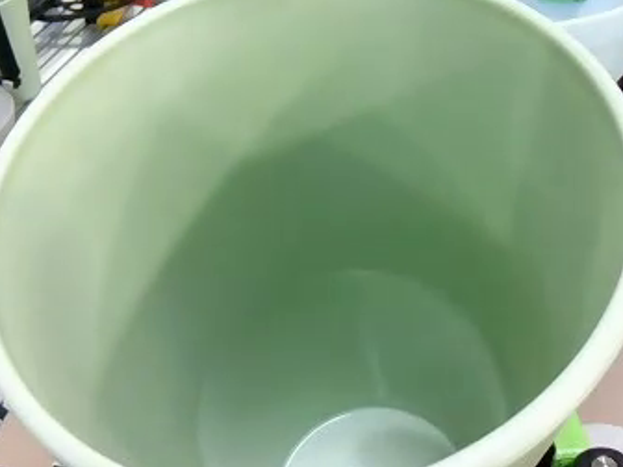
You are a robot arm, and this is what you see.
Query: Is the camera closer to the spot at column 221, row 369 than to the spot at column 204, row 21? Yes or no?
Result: No.
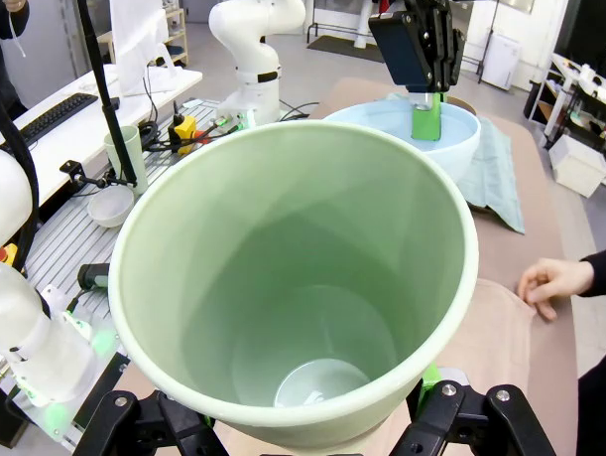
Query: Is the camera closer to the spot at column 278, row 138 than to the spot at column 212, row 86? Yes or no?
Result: Yes.
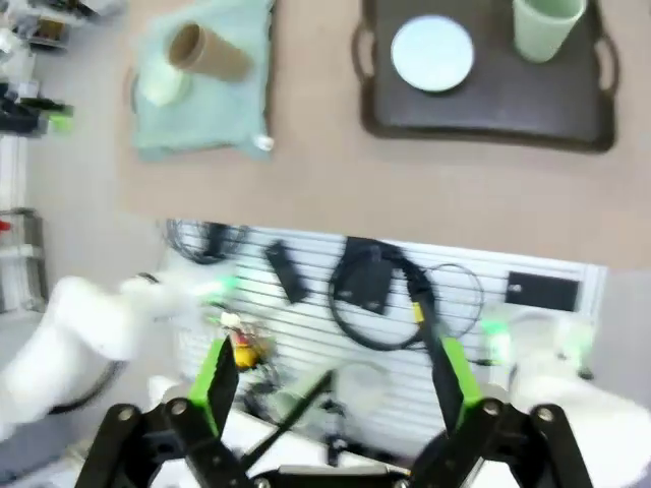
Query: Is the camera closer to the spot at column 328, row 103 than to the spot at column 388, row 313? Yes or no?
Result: Yes.
